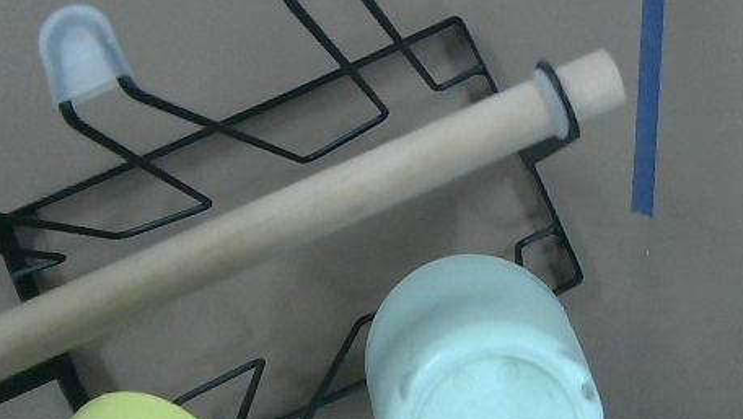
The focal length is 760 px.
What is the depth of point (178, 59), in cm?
35.2
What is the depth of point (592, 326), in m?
0.349
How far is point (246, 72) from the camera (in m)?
0.352
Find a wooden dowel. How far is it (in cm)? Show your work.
Position in the image: (479, 134)
Edges: (231, 211), (253, 262)
Span in the image = √((253 − 231)² + (262 − 211)²) = 56 px
Physical span ≈ 1.3 cm
Depth = focal length × physical span / span in the image = 760 × 1.3 / 56 = 17.6 cm
